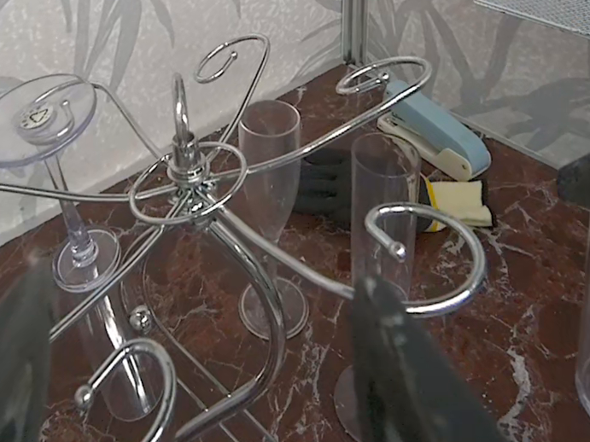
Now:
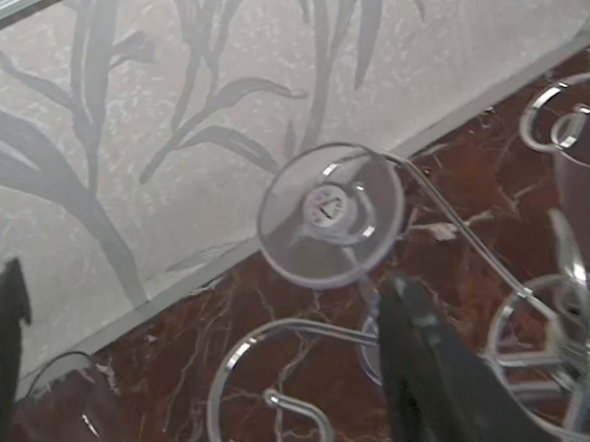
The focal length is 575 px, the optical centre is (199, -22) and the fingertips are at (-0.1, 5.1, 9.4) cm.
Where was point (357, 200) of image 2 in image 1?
[63, 110]
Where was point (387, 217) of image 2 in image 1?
[83, 119]
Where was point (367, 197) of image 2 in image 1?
[72, 108]
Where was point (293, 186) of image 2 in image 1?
[13, 104]
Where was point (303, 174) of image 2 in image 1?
[24, 98]
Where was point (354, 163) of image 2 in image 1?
[67, 86]
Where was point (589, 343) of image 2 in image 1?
[189, 172]
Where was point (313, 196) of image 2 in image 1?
[27, 110]
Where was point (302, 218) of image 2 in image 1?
[13, 125]
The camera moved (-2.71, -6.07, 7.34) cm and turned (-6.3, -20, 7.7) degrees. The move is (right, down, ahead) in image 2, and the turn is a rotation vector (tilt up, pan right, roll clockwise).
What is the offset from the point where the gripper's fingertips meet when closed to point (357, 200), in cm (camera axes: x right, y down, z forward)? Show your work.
Match in image 1: (63, 110)
Lens distortion: small
With the camera's turn undone = (63, 110) rotated by (6.3, 20, -7.7) degrees = (281, 46)
Disparity in y = 46 - 200 = -154 px
Pixels from centre = 46 - (-22) = 68 px
Depth = (focal length · move down - pixels from centre · move ahead) / disparity = (575 · (-6.07) - 68 · 7.34) / (-154) = (-3490.25 - 499.12) / (-154) = -3989.37 / (-154) = 25.9 cm
Right of the camera ≈ 7.1 cm
Down from the camera ≈ 9.3 cm
From the fingertips = (right, down, depth) - fingertips = (7.1, 9.3, 25.9) - (-0.1, 5.1, 9.4) = (7.2, 4.2, 16.5) cm
Would closing now pinch that exact spot? no
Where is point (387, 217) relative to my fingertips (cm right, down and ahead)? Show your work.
Match in image 1: (83, 119)
Lens distortion: small
With the camera's turn undone = (83, 119) rotated by (6.3, 20, -7.7) degrees = (301, 53)
Disparity in y = 53 - 217 = -164 px
Pixels from centre = 53 - (-22) = 75 px
Depth = (focal length · move down - pixels from centre · move ahead) / disparity = (575 · (-6.07) - 75 · 7.34) / (-164) = (-3490.25 - 550.5) / (-164) = -4040.75 / (-164) = 24.6 cm
Right of the camera ≈ 8.0 cm
Down from the camera ≈ 9.6 cm
From the fingertips = (right, down, depth) - fingertips = (8.0, 9.6, 24.6) - (-0.1, 5.1, 9.4) = (8.1, 4.5, 15.2) cm
Would closing now pinch that exact spot? no
